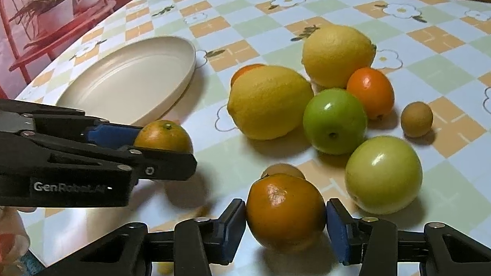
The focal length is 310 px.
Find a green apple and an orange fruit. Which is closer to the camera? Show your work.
Green apple: pixel (384, 169), depth ~ 16.3 cm
Orange fruit: pixel (285, 207), depth ~ 13.0 cm
Depths: 13.0 < 16.3
Closer to the camera: orange fruit
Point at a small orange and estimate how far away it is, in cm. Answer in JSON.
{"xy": [368, 84], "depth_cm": 22.8}
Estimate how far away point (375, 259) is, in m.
0.073
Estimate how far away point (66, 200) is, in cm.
10.3
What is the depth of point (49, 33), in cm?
76.9
